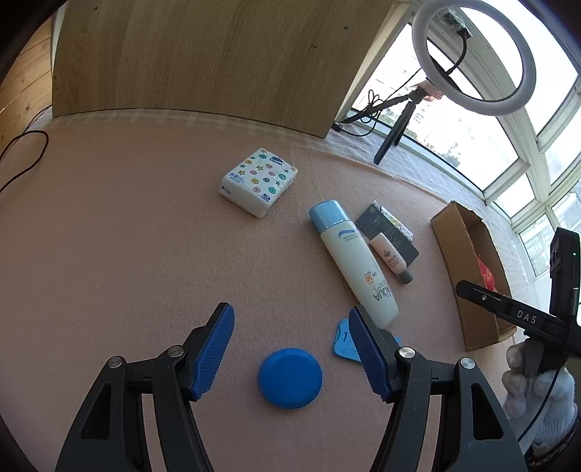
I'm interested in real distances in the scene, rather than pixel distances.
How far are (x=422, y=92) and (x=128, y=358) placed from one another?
22.73 inches

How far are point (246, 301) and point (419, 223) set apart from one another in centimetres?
32.1

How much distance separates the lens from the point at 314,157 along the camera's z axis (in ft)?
1.039

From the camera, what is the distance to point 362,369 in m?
0.181

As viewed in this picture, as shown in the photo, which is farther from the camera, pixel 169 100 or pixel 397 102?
pixel 397 102

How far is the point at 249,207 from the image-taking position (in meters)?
0.214

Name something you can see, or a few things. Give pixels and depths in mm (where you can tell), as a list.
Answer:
- blue phone stand [343, 340]: 188 mm
- round blue lid [289, 378]: 146 mm
- white sunscreen bottle [354, 263]: 207 mm
- patterned tissue pack [259, 180]: 210 mm
- wooden panel [203, 55]
- ring light [474, 55]

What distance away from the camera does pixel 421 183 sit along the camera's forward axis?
447 mm

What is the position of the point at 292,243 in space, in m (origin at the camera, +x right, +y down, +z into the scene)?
(0.001, -0.004, 0.224)

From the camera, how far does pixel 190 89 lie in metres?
0.250

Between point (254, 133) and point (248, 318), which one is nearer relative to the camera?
point (248, 318)

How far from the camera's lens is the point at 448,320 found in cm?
25.9

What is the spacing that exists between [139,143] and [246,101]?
6.84 inches

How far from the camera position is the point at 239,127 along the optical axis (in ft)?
0.970

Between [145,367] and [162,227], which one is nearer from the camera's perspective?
[145,367]

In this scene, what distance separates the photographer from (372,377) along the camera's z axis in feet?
0.242

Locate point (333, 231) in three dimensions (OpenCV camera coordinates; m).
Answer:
(0.041, -0.017, 0.217)

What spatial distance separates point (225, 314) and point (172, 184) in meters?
0.169
